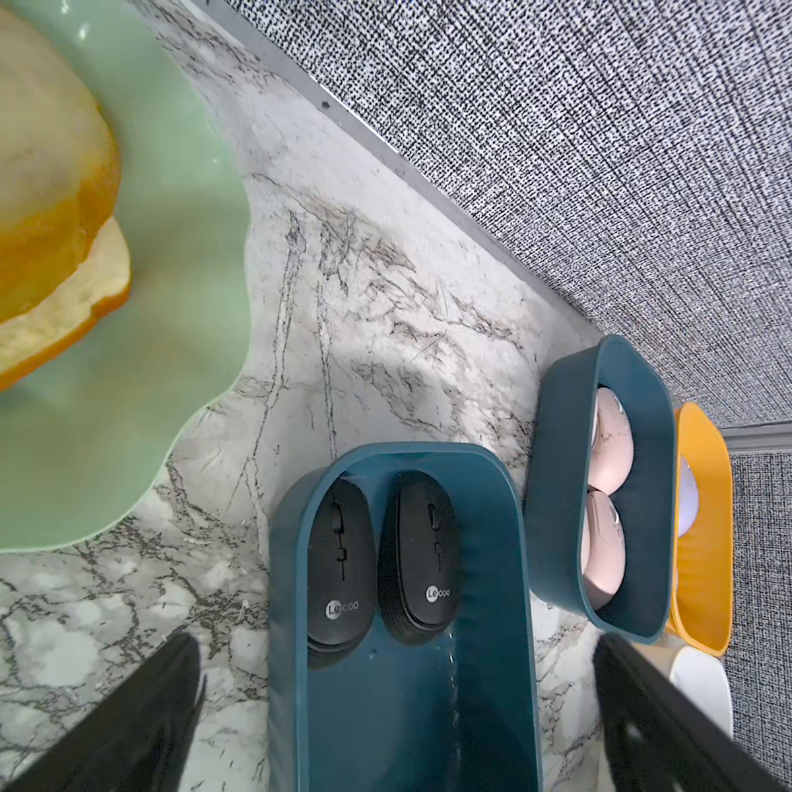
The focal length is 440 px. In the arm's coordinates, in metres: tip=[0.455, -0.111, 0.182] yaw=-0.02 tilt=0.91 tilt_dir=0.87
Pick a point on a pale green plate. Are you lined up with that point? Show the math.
Pale green plate: at (41, 463)
Going straight down, the gripper lands at: (177, 564)
Offset right in the picture ≈ -0.060 m
Offset up in the picture ≈ 0.043 m
Picture right, in the arm's axes = (cos(yaw), sin(yaw)) = (cos(-0.02), sin(-0.02)) = (1.000, -0.020)
Picture up, in the arm's axes = (-sin(yaw), cos(yaw)) = (0.020, 1.000)
Move = offset right × picture right + offset up × picture up = -0.060 × (1.000, -0.020) + 0.043 × (0.020, 1.000) = (-0.059, 0.044) m
Goal = tip + move = (0.455, -0.111) + (-0.059, 0.044) = (0.396, -0.067) m
Distance to move = √((-0.059)² + 0.044²) = 0.074 m
Lined up (within 0.02 m)? 0.074 ≥ 0.02, so no
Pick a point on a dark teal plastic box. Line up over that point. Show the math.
Dark teal plastic box: at (614, 367)
Going straight down, the gripper lands at: (177, 564)
Offset right in the picture ≈ 0.370 m
Offset up in the picture ≈ 0.145 m
Picture right, in the arm's axes = (cos(yaw), sin(yaw)) = (cos(-0.02), sin(-0.02)) = (1.000, -0.020)
Picture up, in the arm's axes = (-sin(yaw), cos(yaw)) = (0.020, 1.000)
Move = offset right × picture right + offset up × picture up = 0.370 × (1.000, -0.020) + 0.145 × (0.020, 1.000) = (0.373, 0.138) m
Goal = tip + move = (0.455, -0.111) + (0.373, 0.138) = (0.828, 0.027) m
Distance to move = √(0.373² + 0.138²) = 0.398 m
Lined up to begin with (within 0.02 m)? 0.398 ≥ 0.02, so no
